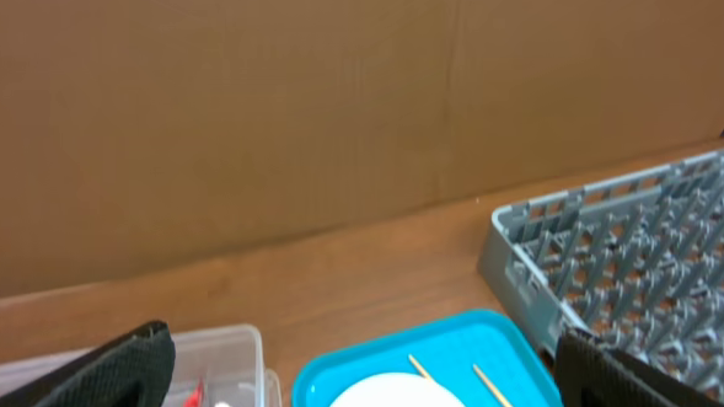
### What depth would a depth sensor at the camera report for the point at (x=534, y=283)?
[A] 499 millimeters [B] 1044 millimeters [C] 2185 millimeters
A

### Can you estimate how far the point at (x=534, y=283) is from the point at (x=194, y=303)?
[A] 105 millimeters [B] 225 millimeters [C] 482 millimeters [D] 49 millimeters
C

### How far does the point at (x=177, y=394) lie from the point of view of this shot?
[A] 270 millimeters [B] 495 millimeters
B

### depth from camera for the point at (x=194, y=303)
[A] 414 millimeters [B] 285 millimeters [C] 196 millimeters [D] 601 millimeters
D

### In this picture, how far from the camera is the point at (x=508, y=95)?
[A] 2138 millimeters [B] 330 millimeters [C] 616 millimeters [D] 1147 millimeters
C

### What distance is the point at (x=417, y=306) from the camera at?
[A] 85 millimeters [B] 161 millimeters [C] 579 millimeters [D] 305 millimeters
C

